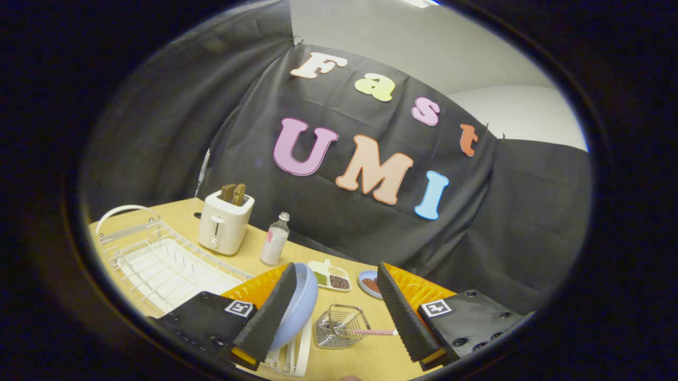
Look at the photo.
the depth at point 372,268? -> 0.736 metres
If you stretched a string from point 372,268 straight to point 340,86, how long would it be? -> 1.174 metres
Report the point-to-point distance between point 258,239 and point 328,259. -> 0.304 metres
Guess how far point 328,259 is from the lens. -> 0.693 metres
